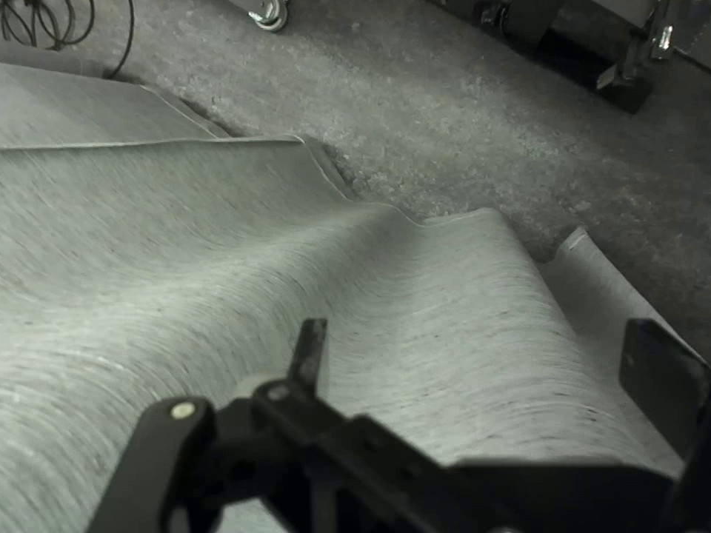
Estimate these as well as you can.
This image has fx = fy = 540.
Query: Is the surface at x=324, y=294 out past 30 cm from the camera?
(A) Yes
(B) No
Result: (A) Yes
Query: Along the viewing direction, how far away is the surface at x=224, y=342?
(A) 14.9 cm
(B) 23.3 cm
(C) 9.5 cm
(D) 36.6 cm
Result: (D) 36.6 cm
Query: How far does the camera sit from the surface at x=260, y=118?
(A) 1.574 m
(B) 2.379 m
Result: (A) 1.574 m
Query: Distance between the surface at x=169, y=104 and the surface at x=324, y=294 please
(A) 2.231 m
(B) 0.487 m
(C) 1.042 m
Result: (C) 1.042 m
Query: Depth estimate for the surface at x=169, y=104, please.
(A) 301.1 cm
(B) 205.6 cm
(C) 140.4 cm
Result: (C) 140.4 cm
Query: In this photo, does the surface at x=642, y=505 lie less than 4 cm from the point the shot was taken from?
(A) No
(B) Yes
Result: (A) No
